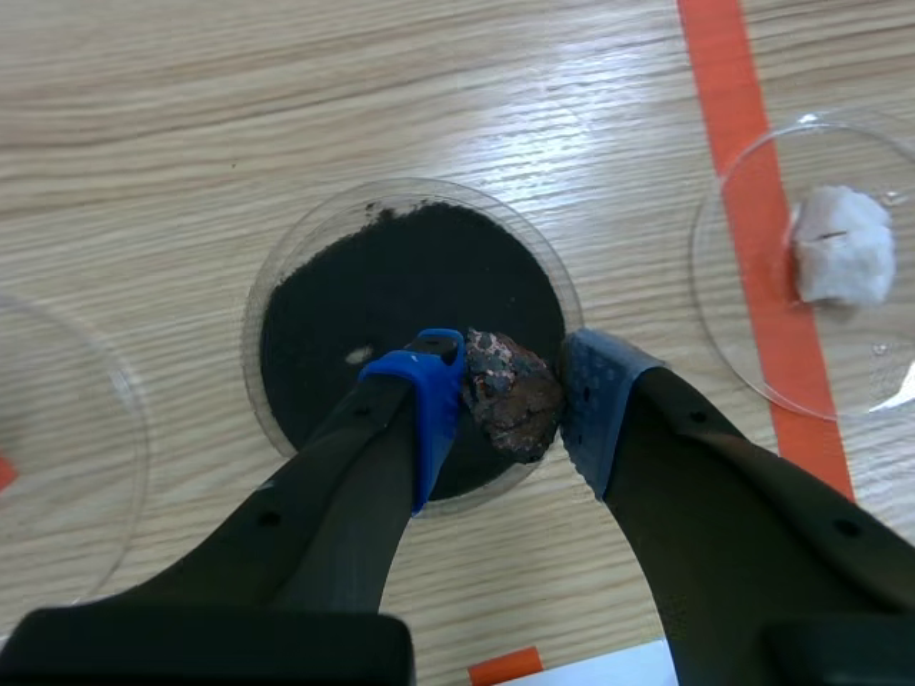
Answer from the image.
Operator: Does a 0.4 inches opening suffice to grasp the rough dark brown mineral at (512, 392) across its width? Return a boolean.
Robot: false
